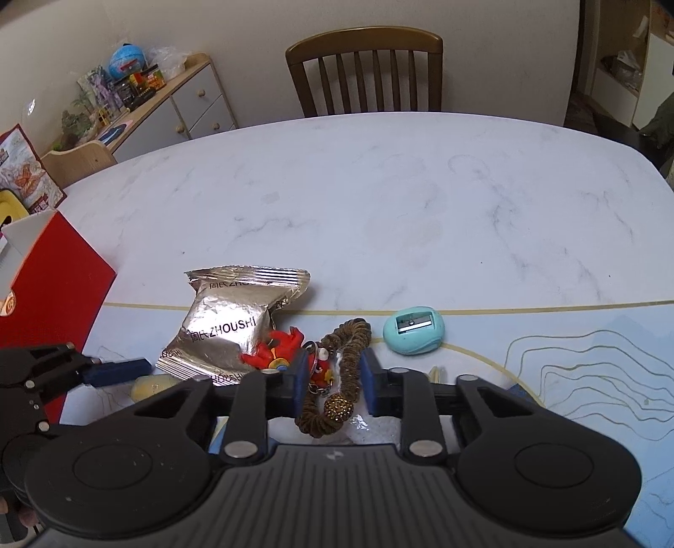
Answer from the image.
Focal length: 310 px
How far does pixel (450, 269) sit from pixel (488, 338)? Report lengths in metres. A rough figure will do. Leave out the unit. 0.06
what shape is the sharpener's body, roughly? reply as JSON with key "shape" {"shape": "rounded"}
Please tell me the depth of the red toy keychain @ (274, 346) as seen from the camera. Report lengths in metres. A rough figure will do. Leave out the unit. 0.18
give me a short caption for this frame A black gripper reaches over small items on a marble-look table.
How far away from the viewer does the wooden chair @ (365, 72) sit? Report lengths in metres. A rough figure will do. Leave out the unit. 0.78
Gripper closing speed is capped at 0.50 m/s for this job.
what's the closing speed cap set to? The gripper closing speed is capped at 0.50 m/s.
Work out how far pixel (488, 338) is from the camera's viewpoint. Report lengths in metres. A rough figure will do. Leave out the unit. 0.19
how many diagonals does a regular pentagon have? A regular pentagon has five diagonals.
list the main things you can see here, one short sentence There's a foil packet, a red toy, a brown hair tie, a pencil sharpener, a red box, a table, a wooden chair and a black gripper.
